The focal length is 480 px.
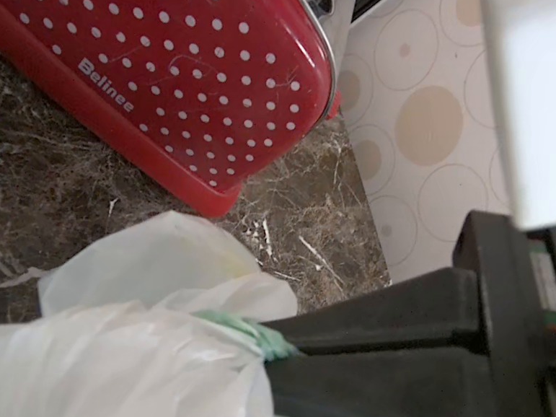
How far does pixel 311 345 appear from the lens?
0.367 feet

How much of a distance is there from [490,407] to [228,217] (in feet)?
1.38

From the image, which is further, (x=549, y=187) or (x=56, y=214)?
(x=56, y=214)

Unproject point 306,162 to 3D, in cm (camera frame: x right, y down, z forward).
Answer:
(4.0, -5.0, 63.3)

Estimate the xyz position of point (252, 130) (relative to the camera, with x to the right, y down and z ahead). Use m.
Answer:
(-0.017, -0.052, 0.381)

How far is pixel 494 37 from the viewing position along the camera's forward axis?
2.13 inches

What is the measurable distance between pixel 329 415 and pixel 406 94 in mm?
706

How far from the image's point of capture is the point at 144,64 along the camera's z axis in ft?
1.18

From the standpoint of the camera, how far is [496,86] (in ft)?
0.18

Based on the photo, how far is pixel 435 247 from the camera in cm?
71.2

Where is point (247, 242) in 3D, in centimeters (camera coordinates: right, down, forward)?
(-2.9, 3.6, 50.2)

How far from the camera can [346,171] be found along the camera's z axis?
0.69m

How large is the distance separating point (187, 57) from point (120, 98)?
0.225 feet

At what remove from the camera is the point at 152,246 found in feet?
0.50

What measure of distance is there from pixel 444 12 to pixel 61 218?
0.59 metres

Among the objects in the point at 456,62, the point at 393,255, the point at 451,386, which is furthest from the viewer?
the point at 393,255

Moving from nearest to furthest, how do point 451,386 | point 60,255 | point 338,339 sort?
point 451,386 → point 338,339 → point 60,255

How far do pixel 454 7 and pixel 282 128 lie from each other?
460mm

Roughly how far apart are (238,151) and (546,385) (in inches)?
12.80

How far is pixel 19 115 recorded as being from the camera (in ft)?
1.25

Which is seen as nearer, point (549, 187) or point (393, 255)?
point (549, 187)

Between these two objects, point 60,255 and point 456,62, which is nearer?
point 60,255

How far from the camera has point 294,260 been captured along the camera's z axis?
547mm
